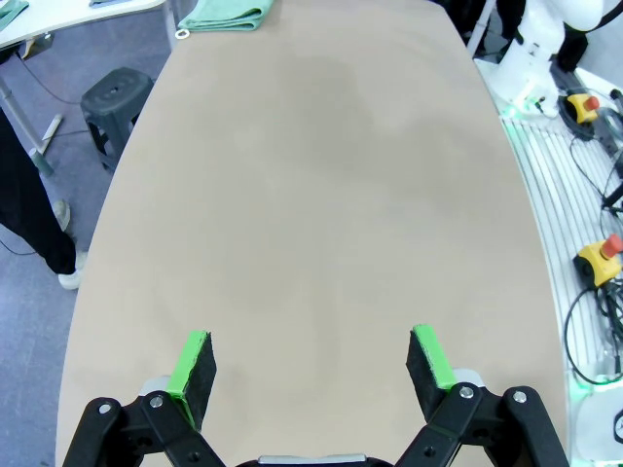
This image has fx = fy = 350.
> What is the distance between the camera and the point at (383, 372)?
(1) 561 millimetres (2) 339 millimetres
2
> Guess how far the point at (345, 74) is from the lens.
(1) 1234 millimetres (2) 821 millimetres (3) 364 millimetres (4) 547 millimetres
4
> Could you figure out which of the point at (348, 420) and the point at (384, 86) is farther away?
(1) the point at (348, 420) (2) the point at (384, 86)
2
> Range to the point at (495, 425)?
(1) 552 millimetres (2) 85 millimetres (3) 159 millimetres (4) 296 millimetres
2
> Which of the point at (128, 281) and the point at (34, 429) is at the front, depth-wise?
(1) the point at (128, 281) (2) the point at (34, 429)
1
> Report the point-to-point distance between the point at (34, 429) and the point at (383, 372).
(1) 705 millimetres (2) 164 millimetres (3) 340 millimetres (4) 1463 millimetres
4
